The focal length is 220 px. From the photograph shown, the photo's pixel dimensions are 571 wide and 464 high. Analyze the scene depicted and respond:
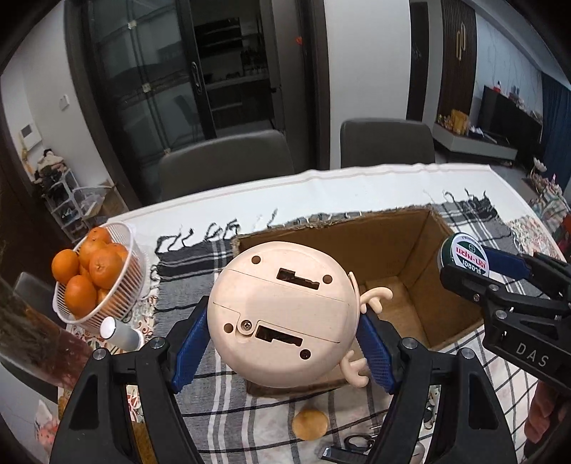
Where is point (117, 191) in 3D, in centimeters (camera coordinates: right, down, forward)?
(-122.3, -37.7, 125.7)

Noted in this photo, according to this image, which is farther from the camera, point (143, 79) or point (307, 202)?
point (143, 79)

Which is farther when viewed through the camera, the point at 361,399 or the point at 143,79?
the point at 143,79

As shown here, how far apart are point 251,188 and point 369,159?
14.12 inches

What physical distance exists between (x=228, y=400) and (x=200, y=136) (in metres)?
1.453

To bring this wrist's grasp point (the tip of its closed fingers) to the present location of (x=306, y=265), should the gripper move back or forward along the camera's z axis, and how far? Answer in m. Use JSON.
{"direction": "back", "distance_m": 0.035}

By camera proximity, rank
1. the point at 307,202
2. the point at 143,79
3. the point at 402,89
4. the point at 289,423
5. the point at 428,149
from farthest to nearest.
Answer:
the point at 402,89
the point at 143,79
the point at 428,149
the point at 307,202
the point at 289,423

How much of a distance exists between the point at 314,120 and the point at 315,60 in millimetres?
436

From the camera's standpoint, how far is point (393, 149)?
57.9 centimetres

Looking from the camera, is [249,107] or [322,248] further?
[249,107]

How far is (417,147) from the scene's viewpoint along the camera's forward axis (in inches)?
22.82

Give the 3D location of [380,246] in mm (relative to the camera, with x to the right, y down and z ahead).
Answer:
(120, 4, 252)

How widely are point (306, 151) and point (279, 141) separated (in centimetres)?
117.4

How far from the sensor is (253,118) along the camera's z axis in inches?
110.04

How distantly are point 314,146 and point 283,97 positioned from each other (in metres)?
0.441

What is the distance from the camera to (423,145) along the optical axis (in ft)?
1.898

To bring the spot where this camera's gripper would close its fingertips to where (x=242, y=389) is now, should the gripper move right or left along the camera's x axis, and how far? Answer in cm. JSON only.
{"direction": "left", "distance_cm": 5.3}

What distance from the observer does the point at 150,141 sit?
1186 millimetres

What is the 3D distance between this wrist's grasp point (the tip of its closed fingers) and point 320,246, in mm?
115

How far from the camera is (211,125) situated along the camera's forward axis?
1193mm

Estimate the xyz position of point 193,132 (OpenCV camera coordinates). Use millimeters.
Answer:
(-588, -724, 1221)

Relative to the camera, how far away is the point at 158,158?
129.3 centimetres

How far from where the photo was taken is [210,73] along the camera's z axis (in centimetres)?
239.9

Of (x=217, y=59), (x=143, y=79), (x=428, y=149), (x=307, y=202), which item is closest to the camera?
(x=307, y=202)

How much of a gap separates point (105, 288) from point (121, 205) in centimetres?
143.6

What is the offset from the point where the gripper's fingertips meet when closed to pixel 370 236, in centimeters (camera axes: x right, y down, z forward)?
(10.0, -4.2, 10.4)

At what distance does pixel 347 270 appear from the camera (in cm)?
28.0
